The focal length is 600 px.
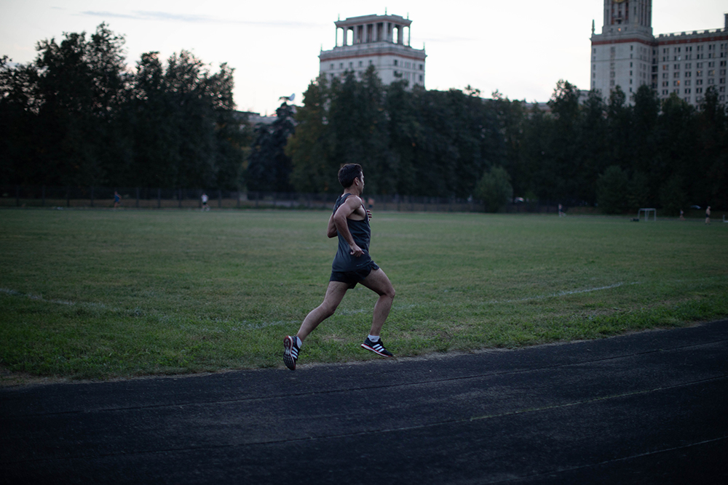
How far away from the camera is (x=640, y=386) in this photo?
552 cm

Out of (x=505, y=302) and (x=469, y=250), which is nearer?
(x=505, y=302)

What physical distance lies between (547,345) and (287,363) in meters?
3.19

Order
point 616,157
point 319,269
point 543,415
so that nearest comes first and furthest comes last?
point 543,415, point 319,269, point 616,157

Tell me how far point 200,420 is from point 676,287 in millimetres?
10132

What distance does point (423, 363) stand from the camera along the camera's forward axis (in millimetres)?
6281

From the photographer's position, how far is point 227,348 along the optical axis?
660cm

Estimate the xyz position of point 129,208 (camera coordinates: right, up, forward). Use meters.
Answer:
(-23.82, 3.47, 60.81)

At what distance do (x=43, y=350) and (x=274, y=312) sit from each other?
3214 millimetres

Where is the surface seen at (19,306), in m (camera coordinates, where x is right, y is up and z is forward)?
(-4.91, -0.91, 8.54)

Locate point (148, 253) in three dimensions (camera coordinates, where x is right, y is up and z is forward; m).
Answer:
(-5.90, -0.30, 16.44)

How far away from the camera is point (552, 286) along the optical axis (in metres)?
11.7

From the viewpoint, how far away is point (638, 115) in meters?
78.6

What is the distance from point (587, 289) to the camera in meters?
11.5

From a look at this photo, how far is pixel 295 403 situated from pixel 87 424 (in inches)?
61.6

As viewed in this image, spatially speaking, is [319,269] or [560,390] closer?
[560,390]

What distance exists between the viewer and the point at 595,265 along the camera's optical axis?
15297 mm

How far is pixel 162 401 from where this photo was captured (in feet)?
16.3

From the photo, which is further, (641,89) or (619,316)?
(641,89)

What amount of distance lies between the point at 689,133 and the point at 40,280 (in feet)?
254

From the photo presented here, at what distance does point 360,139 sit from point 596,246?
59528mm

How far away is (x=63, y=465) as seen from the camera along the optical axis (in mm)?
3748

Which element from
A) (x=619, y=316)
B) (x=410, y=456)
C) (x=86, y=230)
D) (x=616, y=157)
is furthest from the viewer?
(x=616, y=157)
